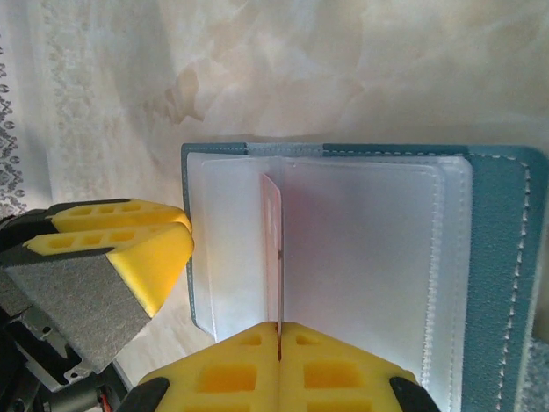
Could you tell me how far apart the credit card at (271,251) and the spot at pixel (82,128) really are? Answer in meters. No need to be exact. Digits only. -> 0.33
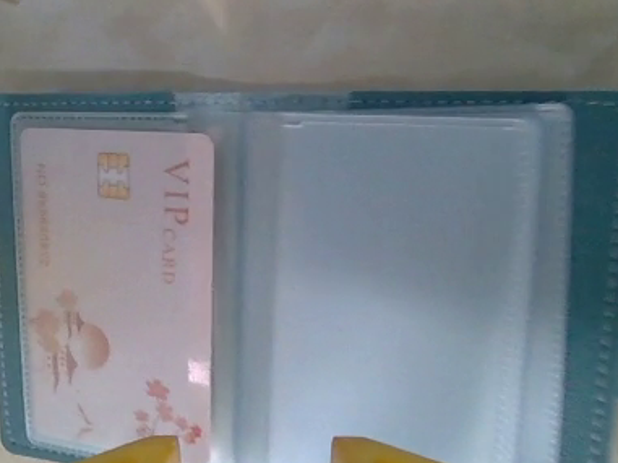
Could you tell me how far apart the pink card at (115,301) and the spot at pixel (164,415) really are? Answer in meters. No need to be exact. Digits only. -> 0.03
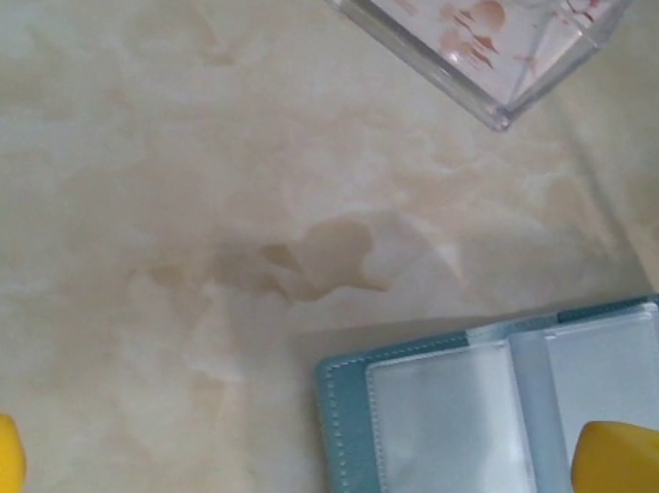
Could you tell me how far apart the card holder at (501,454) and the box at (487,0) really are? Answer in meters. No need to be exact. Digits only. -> 0.16
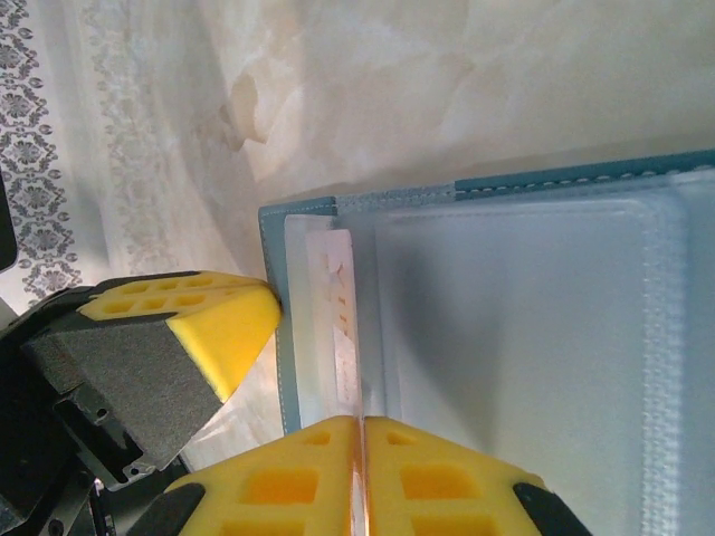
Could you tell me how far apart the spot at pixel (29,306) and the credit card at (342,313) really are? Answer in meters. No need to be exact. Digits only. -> 0.68
